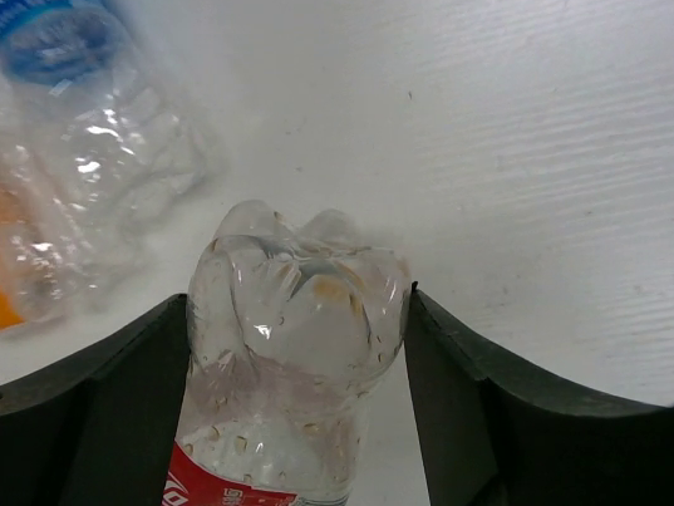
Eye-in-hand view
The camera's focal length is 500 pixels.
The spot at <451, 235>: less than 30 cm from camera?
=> yes
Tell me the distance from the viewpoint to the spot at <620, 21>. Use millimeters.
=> 184 mm
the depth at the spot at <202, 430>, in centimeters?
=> 13.9 cm
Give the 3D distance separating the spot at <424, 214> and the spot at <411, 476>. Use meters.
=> 0.135 m
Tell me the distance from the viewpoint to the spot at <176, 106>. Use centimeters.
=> 24.2 cm
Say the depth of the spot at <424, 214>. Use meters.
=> 0.221 m
